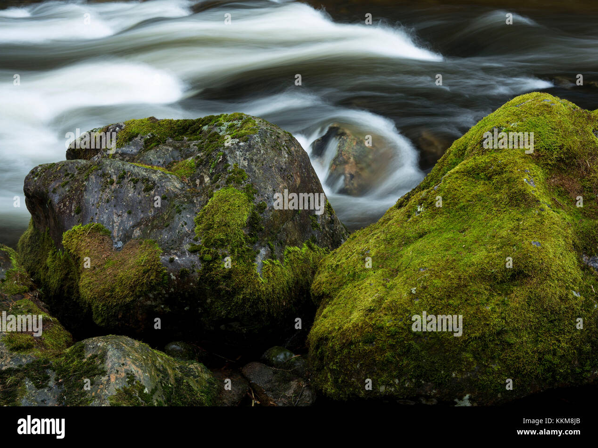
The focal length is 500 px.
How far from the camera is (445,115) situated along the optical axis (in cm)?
1427

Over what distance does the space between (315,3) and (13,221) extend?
57.9 feet

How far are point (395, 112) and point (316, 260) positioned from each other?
921 centimetres

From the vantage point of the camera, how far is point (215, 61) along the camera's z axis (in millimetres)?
17967

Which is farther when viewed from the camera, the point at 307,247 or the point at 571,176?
the point at 307,247

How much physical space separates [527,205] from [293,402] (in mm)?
2945

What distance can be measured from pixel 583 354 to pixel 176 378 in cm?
351

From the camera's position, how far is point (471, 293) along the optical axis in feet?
13.9

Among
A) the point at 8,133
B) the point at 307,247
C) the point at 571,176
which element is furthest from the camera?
the point at 8,133

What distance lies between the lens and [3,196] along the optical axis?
11582 mm

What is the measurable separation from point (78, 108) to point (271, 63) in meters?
6.58

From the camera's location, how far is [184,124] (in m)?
7.29

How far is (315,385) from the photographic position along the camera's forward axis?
4.75 metres

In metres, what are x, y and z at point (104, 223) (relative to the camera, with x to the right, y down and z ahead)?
(-2.29, 0.00, 5.85)

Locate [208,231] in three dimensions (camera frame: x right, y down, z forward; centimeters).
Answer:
(-101, 8, 558)

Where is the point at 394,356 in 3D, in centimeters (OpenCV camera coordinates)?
(80, 111, 416)

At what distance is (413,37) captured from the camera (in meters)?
19.9

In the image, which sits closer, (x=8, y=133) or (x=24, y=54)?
(x=8, y=133)

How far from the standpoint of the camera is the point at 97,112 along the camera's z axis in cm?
1497

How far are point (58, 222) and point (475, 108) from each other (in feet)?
40.3

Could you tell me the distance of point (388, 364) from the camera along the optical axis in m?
4.16

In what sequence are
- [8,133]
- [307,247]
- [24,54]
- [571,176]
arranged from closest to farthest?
[571,176]
[307,247]
[8,133]
[24,54]
